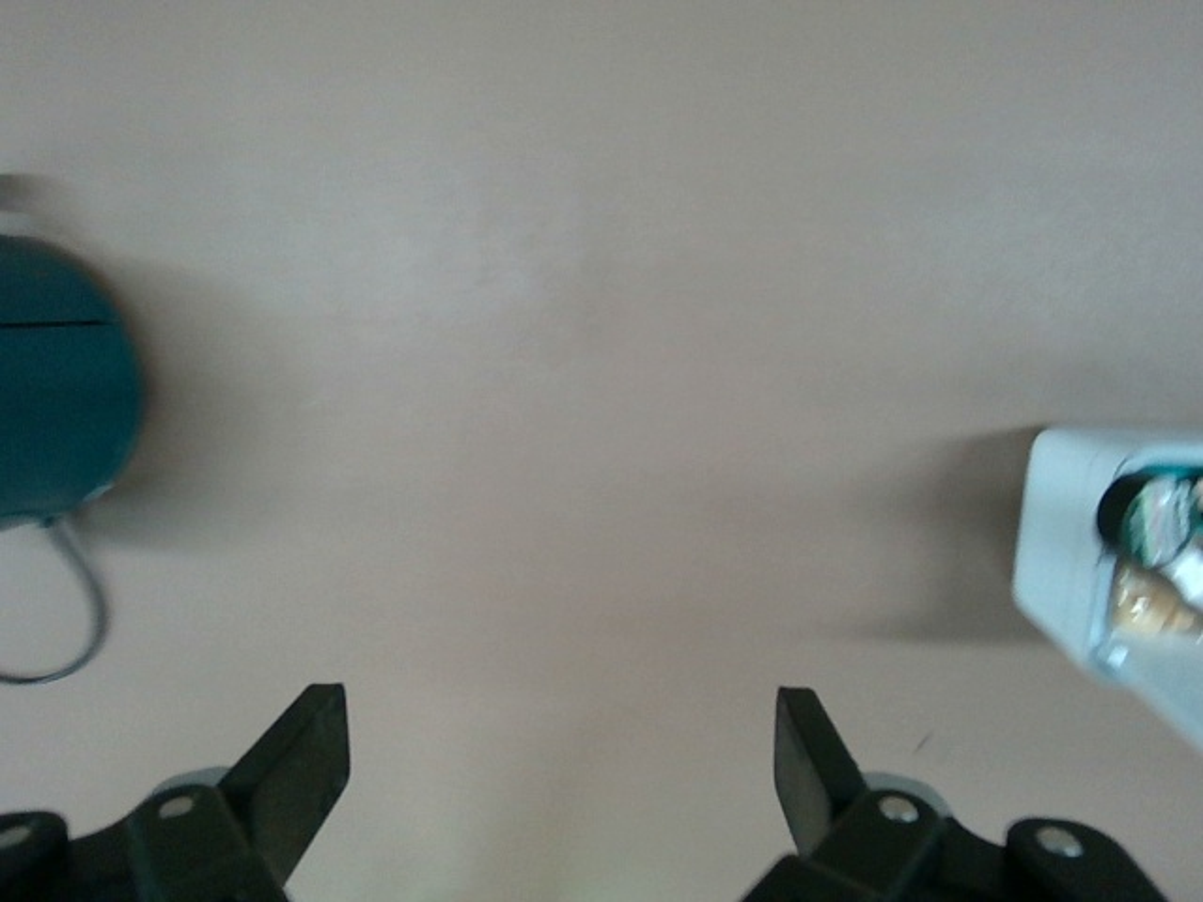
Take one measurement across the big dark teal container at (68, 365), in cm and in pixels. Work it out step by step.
True size ≈ 20.0 cm
Edge pixels: (71, 258), (71, 510)
Size in the image = 510 − 258 = 252 px
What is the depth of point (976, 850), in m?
0.104
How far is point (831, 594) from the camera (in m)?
0.571
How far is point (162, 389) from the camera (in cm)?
59.9
